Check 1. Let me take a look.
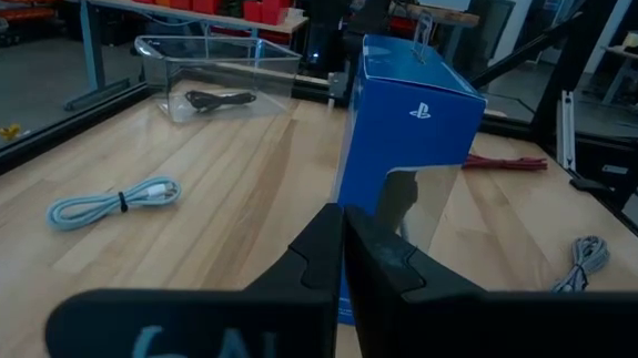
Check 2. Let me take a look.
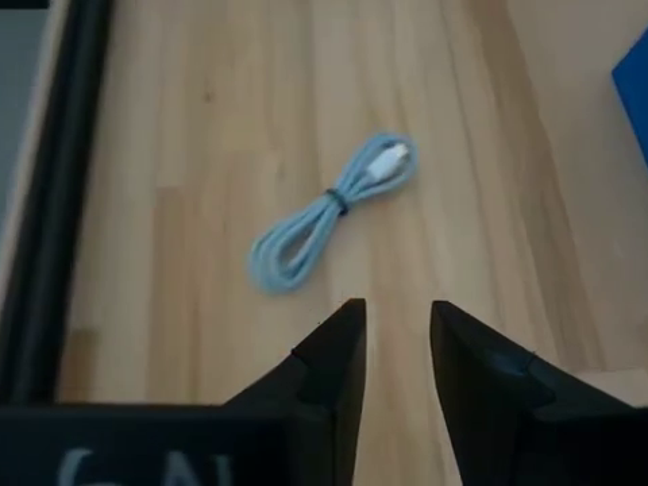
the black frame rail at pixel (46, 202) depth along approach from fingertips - 5 inches
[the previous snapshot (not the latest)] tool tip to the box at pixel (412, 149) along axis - 4 inches
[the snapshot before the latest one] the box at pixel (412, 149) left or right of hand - right
